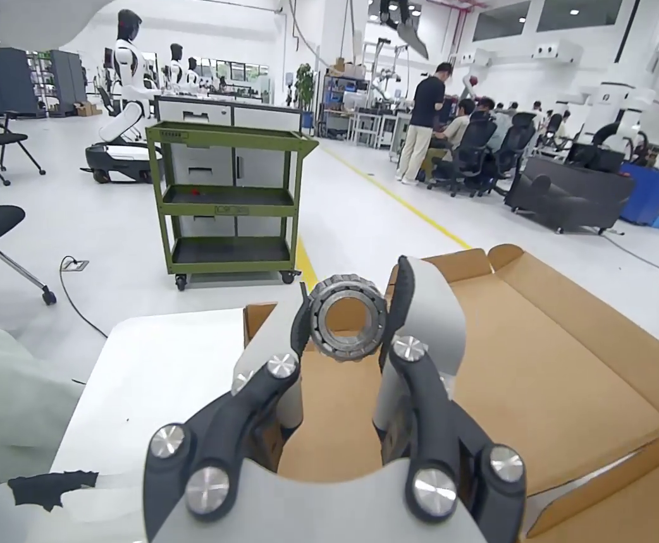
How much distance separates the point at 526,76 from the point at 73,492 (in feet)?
23.178

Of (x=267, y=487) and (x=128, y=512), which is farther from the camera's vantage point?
(x=128, y=512)

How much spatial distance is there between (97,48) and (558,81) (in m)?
7.721

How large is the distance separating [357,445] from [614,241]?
387.6 cm

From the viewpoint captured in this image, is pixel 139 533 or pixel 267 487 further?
pixel 139 533

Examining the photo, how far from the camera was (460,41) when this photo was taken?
19.474 feet

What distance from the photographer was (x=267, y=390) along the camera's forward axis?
0.081 metres

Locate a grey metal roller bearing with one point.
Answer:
(346,317)

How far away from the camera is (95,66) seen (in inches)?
194.18

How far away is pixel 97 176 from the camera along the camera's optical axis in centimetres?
264.2

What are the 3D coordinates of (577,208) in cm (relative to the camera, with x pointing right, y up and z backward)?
(233.2, 60.1, -275.0)

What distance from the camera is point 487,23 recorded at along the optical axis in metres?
5.456

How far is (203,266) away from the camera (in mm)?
1476

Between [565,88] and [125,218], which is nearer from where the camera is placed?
[125,218]

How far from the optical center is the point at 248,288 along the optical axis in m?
1.590

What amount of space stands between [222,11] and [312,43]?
168.2 cm

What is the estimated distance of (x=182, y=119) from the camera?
1442 millimetres

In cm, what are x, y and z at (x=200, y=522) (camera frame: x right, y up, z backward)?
(-2.4, -4.7, -5.3)
